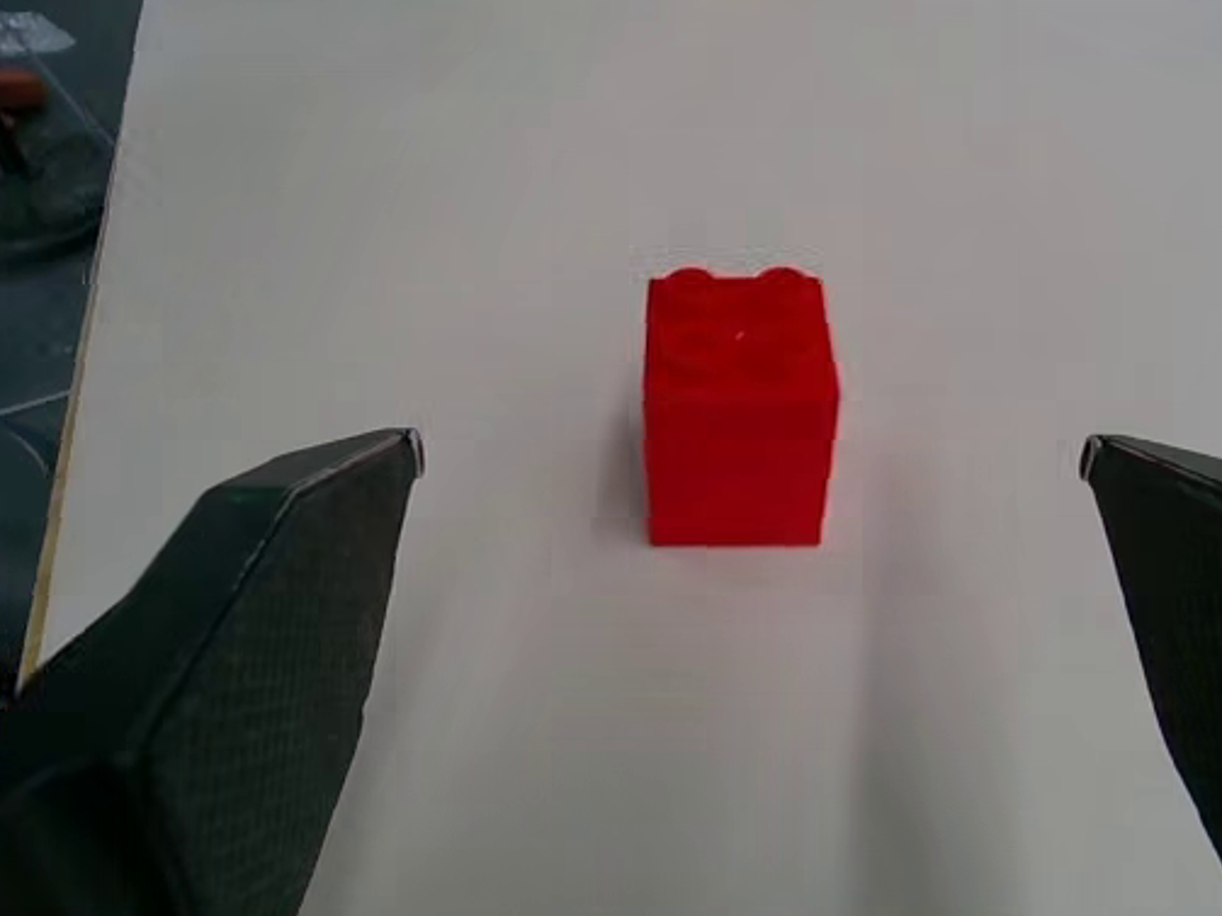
[INFO] object length the red cube at x=737, y=404: 4.6 cm
[INFO] grip width for the red cube at x=737, y=404: 2.9 cm
[INFO] depth to the red cube at x=737, y=404: 14.4 cm
